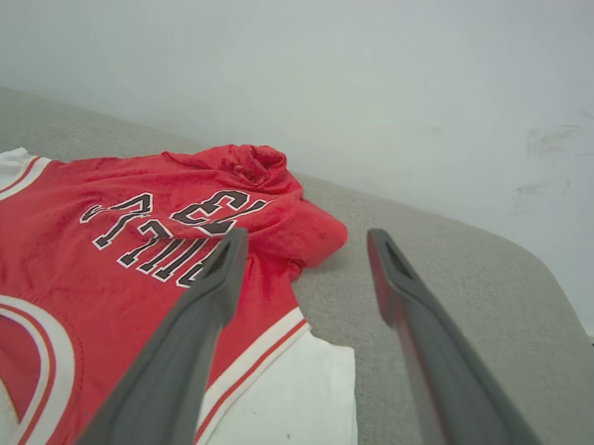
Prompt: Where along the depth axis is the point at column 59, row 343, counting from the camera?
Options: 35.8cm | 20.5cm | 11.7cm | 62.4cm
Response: 20.5cm

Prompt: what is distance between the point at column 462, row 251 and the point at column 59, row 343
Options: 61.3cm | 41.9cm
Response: 41.9cm

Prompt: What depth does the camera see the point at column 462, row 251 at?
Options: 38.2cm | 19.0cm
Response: 38.2cm

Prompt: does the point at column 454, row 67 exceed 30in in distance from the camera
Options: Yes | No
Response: No

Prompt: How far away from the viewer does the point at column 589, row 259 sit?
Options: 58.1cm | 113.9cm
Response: 58.1cm

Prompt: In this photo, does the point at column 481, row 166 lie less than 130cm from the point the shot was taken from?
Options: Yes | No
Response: Yes

